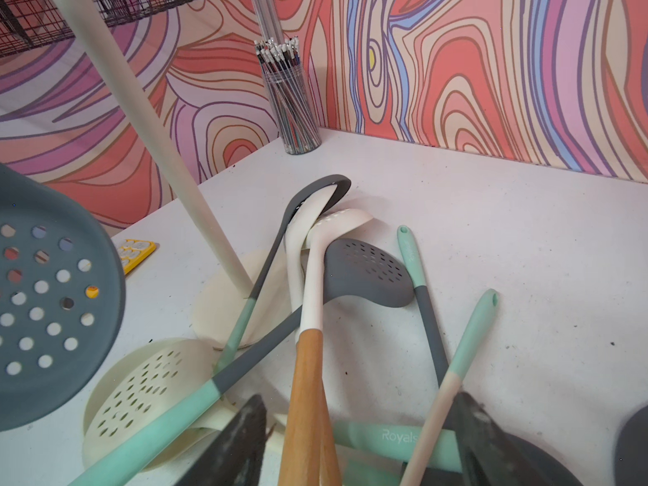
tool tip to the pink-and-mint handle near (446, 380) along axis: 0.09 m
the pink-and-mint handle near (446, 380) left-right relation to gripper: right
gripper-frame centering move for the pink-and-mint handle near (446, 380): right by 0.07 m, down by 0.10 m
